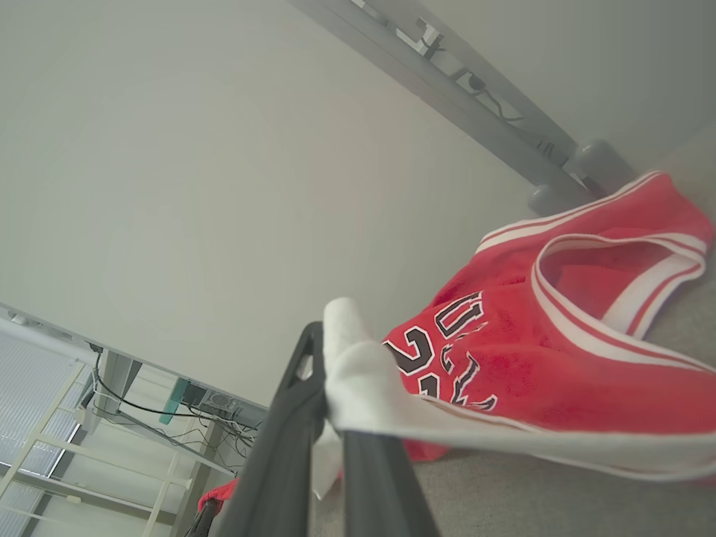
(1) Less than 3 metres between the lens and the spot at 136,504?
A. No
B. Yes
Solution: B
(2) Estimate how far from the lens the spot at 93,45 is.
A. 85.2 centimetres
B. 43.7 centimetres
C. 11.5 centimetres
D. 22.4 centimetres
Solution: B
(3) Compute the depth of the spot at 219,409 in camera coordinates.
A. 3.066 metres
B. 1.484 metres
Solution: B
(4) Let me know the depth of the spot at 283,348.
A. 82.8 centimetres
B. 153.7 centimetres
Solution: A
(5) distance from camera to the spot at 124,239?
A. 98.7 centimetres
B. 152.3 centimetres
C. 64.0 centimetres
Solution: C
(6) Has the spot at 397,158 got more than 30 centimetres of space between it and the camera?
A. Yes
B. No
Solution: A
